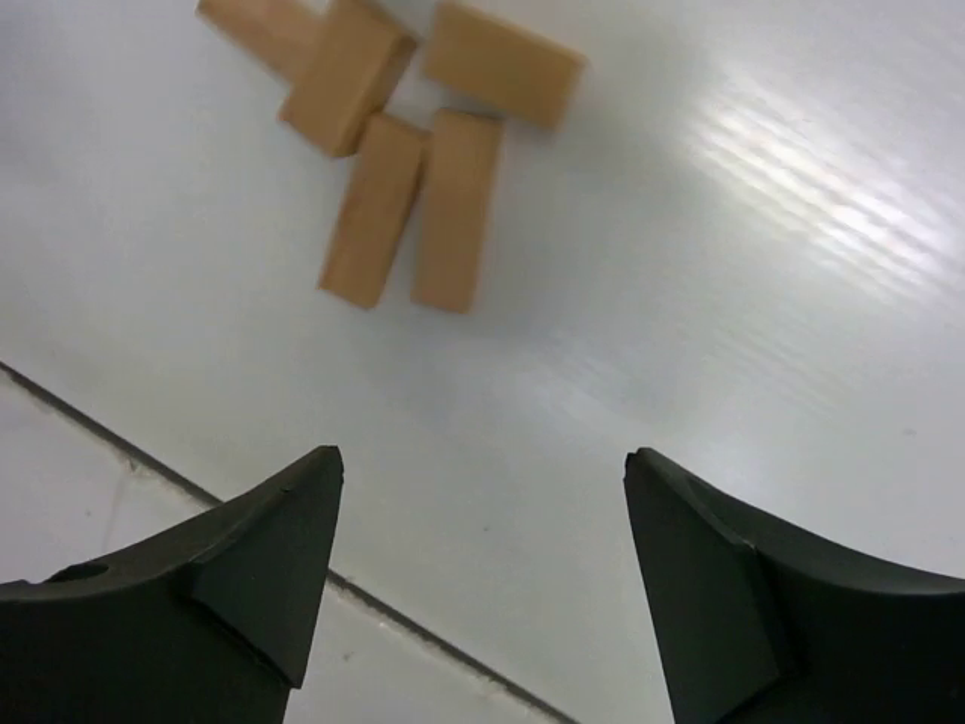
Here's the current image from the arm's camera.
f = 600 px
(1) If you had to nudge the small cube @ (276,30) into the gripper's reach, which direction, left or right, in the camera frame would you nudge it?
A) right B) left
Solution: A
(2) Would you agree or disagree that, from the camera's view, the small cube @ (276,30) is not on the gripper's right?
A) disagree B) agree
Solution: B
